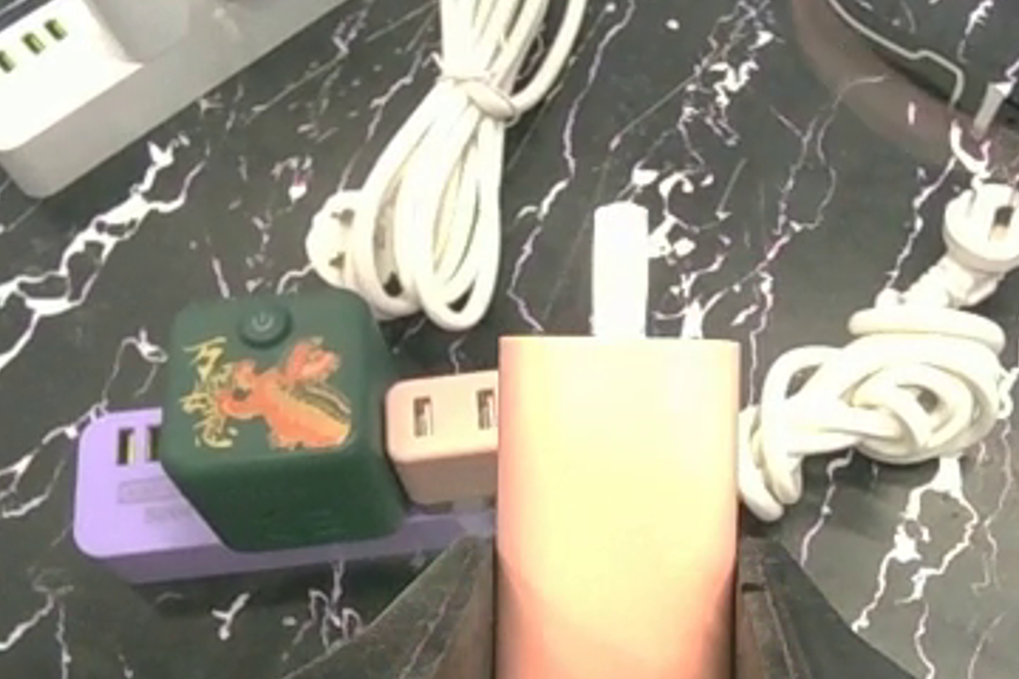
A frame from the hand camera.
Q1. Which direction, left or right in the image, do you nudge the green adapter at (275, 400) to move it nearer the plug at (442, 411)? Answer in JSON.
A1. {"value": "right"}

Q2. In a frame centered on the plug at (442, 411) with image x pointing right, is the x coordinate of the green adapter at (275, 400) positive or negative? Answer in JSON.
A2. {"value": "negative"}

